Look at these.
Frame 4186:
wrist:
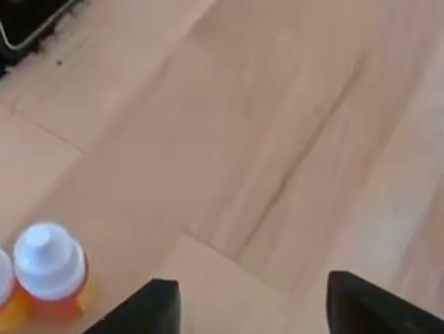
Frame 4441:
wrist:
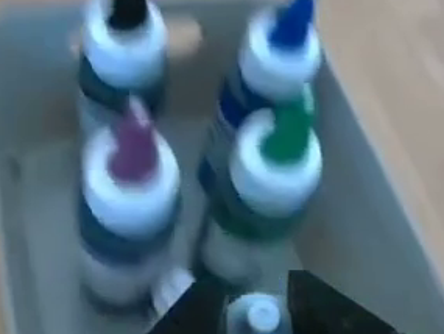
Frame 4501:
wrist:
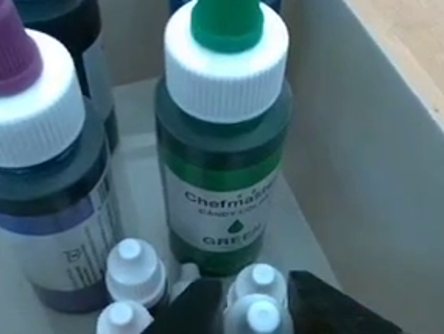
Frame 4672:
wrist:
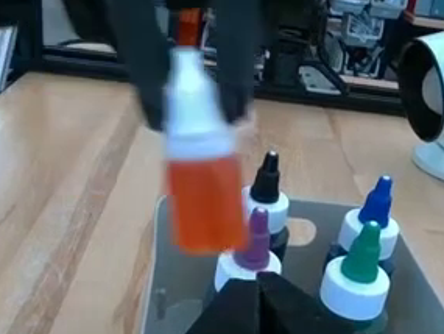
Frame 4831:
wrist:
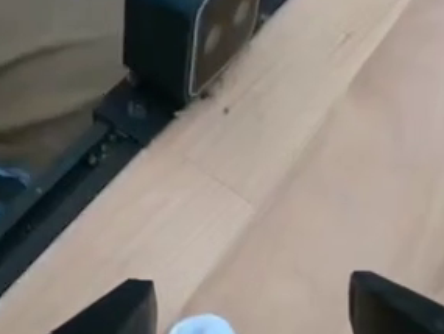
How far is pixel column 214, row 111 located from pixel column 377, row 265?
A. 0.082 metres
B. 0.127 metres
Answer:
A. 0.082 metres
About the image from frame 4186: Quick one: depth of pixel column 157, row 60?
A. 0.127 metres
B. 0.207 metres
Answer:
B. 0.207 metres
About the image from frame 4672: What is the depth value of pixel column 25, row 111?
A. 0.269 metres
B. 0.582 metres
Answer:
B. 0.582 metres
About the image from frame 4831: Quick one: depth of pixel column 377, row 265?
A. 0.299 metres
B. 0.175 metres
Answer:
B. 0.175 metres
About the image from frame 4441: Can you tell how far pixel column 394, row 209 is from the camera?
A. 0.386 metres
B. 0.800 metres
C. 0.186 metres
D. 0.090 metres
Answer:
C. 0.186 metres
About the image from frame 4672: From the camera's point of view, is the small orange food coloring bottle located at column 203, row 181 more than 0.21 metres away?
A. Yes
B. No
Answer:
B. No
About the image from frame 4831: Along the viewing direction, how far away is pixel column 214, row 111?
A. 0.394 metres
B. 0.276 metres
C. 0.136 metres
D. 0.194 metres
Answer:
D. 0.194 metres
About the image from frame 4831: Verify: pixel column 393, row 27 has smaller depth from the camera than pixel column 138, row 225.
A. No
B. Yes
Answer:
A. No
